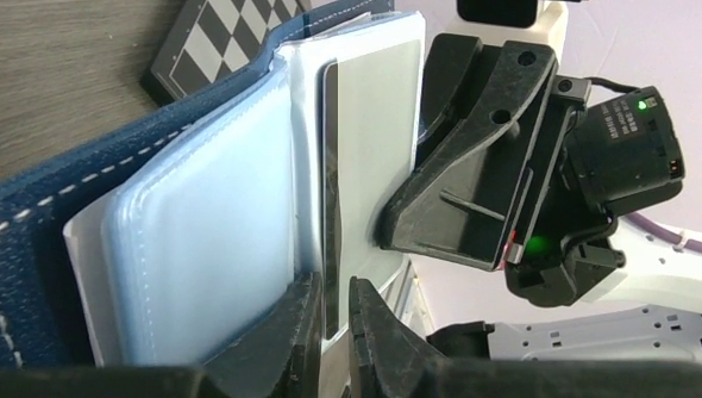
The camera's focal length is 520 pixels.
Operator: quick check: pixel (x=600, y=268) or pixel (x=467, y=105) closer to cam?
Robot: pixel (x=467, y=105)
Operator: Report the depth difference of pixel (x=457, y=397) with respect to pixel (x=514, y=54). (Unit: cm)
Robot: -19.4
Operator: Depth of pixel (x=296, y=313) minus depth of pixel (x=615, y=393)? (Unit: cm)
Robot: 7.3
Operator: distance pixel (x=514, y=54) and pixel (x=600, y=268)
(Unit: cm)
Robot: 18.8
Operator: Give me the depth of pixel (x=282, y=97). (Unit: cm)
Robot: 11.8
